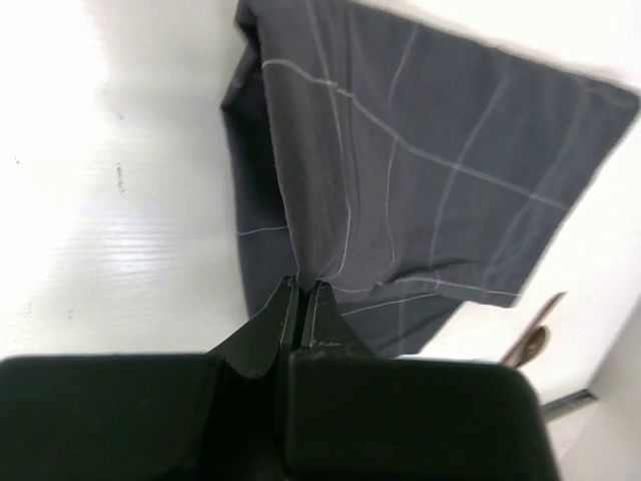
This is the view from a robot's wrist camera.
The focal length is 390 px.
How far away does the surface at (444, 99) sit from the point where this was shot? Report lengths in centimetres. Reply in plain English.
The camera sees the surface at (444, 99) at a depth of 27.0 cm.
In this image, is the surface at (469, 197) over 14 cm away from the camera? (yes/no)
Yes
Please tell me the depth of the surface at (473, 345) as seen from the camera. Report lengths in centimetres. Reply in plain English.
The distance between the lens and the surface at (473, 345) is 45.8 cm.
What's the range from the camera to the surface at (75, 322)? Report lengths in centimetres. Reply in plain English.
The distance from the camera to the surface at (75, 322) is 23.7 cm.
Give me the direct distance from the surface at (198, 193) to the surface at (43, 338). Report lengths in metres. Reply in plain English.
In the real scene, the surface at (198, 193) and the surface at (43, 338) are separated by 0.127 m, point to point.
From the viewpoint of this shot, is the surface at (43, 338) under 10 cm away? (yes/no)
No
